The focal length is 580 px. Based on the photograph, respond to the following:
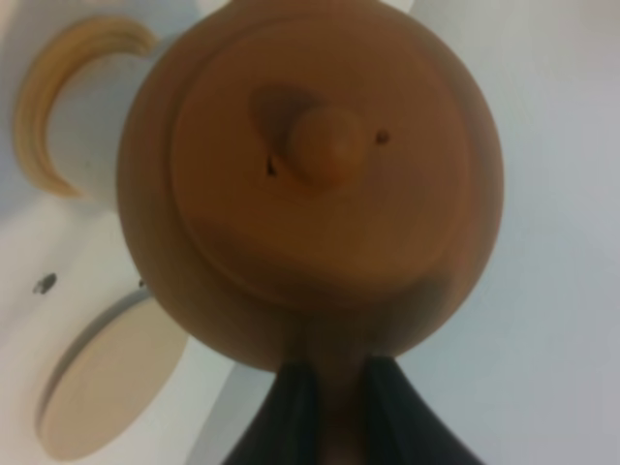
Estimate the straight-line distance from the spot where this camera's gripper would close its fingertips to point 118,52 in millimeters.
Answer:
142

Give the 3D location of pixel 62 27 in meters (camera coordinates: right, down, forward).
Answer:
(-0.077, -0.066, 0.185)

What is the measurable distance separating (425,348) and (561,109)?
21.7 centimetres

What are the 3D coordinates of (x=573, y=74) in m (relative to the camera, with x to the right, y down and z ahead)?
(0.189, -0.116, 0.419)

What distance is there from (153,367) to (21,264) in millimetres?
129

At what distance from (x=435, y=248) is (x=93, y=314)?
21.8 centimetres

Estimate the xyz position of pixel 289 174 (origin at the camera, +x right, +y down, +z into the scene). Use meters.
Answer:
(-0.003, -0.011, 0.107)

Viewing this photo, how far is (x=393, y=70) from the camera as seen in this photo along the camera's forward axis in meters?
0.109

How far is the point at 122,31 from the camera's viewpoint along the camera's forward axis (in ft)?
0.662

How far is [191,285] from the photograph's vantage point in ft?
0.364

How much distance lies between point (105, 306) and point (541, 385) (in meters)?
0.349

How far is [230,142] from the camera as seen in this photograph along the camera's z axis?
107mm

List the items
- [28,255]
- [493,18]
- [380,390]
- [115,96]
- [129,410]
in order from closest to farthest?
1. [380,390]
2. [115,96]
3. [28,255]
4. [129,410]
5. [493,18]

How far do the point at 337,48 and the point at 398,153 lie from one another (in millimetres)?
22

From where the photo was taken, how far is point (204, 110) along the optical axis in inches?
4.23

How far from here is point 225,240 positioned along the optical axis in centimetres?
10.7

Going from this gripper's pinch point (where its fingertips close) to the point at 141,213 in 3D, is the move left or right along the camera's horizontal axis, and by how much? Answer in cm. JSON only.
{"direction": "left", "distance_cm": 3.6}

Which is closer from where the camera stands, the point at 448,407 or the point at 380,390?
the point at 380,390

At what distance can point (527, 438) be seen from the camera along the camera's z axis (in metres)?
0.482

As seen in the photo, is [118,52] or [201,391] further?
[201,391]

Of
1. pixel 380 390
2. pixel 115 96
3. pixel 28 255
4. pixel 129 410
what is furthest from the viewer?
pixel 129 410

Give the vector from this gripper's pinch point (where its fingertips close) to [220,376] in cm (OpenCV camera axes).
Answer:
(-7.8, 8.6, 37.0)

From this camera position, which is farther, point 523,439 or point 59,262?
point 523,439

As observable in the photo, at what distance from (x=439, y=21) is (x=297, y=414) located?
42.4 centimetres

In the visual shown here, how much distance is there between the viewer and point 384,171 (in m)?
0.109

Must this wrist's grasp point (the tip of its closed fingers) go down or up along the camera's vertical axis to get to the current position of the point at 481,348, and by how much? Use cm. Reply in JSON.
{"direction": "down", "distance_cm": 6.1}

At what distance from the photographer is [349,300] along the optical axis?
109mm
